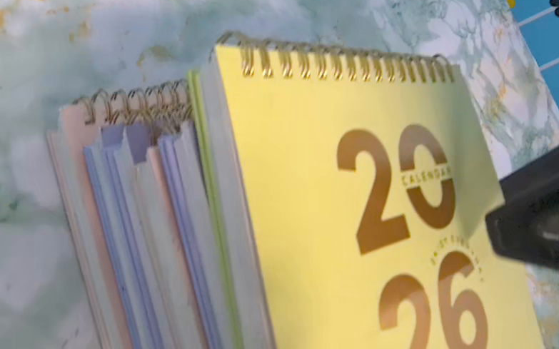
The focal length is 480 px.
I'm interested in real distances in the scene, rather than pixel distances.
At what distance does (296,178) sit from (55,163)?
3.61 inches

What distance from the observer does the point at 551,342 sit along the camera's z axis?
1.388 ft

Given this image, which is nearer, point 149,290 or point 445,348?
point 149,290

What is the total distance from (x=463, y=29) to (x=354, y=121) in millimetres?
366

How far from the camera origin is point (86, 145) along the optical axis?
0.167 meters

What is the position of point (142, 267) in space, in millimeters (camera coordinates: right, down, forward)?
(-45, 28, 153)

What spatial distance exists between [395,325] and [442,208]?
5.2 centimetres

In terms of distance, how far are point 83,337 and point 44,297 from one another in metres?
0.020

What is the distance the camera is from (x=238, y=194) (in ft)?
0.413

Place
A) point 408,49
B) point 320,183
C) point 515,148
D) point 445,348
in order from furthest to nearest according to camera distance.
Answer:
point 515,148, point 408,49, point 445,348, point 320,183

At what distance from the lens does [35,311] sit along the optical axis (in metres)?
0.153

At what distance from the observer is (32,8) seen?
176 millimetres

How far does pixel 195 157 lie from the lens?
0.134 meters

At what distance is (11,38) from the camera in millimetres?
167

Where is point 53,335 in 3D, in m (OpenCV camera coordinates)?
(-0.077, 0.052, 0.156)

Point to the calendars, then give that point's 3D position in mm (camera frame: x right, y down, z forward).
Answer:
(317, 253), at (9, 20, 142)

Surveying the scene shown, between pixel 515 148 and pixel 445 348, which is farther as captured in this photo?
pixel 515 148

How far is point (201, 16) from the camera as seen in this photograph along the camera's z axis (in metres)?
0.246
